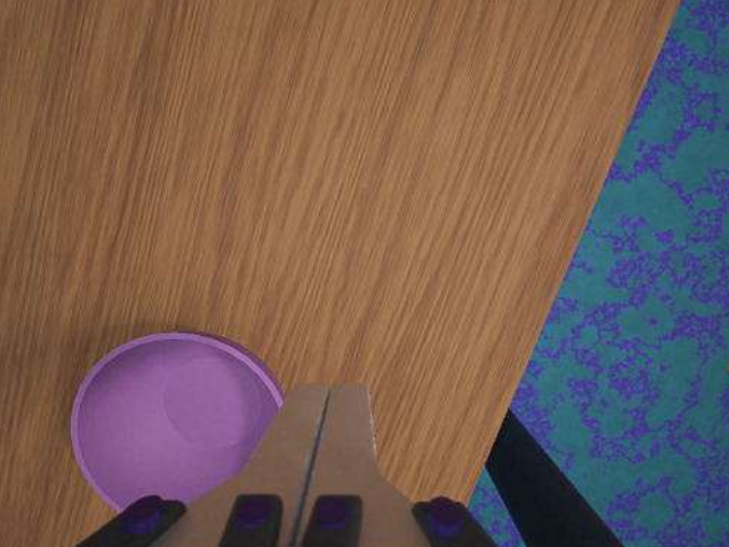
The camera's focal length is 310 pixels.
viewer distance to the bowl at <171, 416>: 7.3 inches
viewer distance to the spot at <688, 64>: 33.8 inches
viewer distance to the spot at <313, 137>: 6.7 inches
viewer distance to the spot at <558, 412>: 38.9 inches
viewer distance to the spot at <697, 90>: 34.1 inches
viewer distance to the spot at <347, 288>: 7.1 inches
